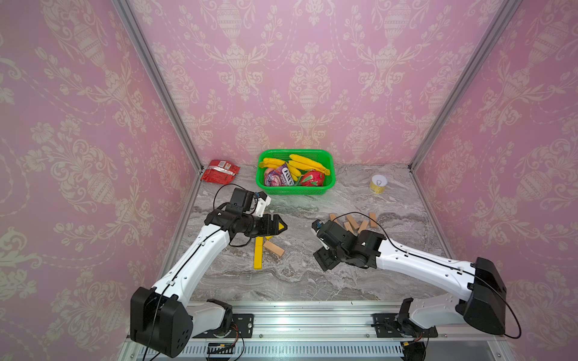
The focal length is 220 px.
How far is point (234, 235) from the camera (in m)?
0.586
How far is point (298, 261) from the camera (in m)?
0.897
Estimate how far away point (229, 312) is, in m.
0.677
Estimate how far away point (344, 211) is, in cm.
104.9
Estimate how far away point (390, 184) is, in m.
1.154
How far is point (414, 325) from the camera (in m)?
0.630
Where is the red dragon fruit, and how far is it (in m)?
(315, 178), 1.059 m
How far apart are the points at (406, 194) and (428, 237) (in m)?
0.240
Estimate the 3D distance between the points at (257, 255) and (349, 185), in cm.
57.6
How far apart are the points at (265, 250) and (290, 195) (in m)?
0.302
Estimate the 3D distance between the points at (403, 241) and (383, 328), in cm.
35.7
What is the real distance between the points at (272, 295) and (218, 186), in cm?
60.3
